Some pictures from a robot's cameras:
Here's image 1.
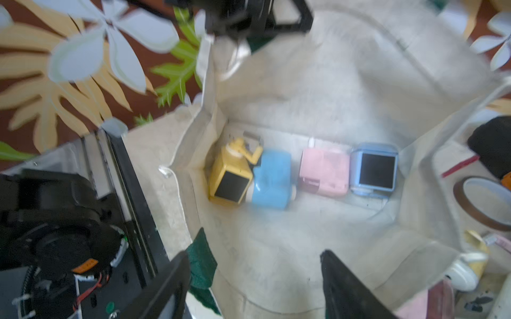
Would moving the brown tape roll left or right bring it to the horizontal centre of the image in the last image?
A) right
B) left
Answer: B
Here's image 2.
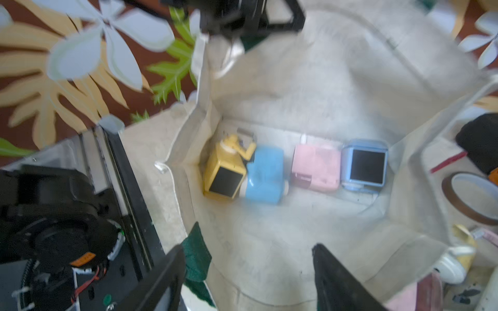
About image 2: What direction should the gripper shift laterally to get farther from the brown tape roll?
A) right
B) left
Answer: B
